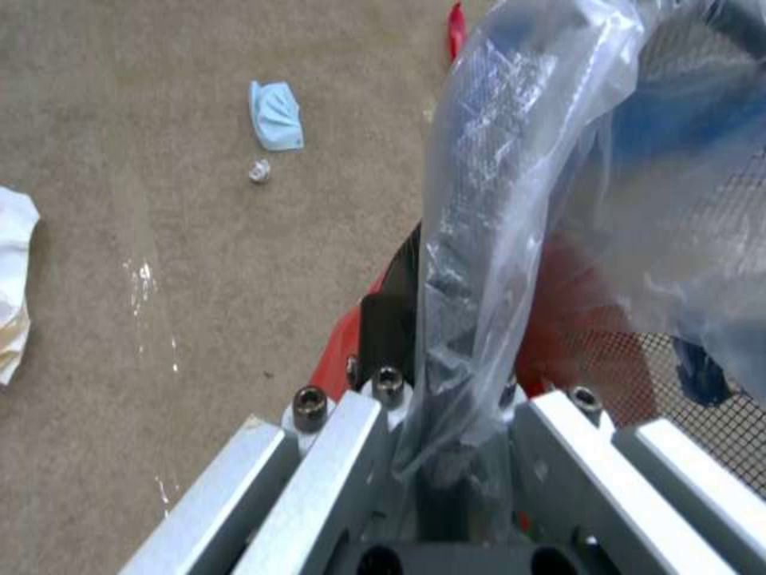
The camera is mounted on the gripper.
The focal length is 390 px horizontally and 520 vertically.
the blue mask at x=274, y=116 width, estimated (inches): 3.2
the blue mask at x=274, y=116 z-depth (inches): 25.4
